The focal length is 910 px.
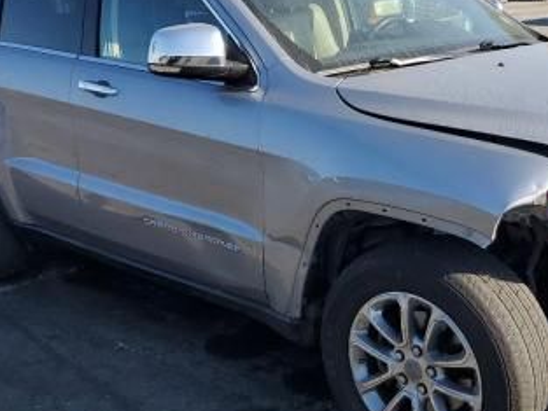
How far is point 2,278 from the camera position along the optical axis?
212 inches

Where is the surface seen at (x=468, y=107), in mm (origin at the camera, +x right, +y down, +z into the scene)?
(646, -326, 2989)

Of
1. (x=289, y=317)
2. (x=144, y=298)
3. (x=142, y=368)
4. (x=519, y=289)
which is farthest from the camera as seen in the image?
(x=144, y=298)

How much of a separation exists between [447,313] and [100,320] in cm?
239

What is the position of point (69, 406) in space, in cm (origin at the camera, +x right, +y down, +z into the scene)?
(-85, 84, 390)

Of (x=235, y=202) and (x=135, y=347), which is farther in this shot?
(x=135, y=347)

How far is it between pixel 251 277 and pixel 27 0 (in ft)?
7.00

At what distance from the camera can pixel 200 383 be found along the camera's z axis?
402cm

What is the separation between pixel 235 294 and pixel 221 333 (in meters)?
0.87

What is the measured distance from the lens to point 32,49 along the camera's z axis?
182 inches

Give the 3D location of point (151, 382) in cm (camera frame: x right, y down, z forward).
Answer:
(-54, 78, 407)

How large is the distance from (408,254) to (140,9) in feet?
6.01

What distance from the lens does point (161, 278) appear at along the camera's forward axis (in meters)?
4.10

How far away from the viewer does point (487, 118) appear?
2921 mm

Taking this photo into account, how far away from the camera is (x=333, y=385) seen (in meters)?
3.35

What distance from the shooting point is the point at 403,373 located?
3121 millimetres

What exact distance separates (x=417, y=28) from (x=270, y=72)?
836 millimetres

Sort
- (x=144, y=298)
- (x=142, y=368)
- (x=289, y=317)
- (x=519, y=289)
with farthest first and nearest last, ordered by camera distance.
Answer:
(x=144, y=298) → (x=142, y=368) → (x=289, y=317) → (x=519, y=289)

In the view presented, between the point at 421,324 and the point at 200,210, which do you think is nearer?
the point at 421,324

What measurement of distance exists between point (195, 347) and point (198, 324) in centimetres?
28

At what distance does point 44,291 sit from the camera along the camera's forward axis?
5.25m

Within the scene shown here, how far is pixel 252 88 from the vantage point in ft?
11.4

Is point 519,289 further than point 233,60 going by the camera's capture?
No
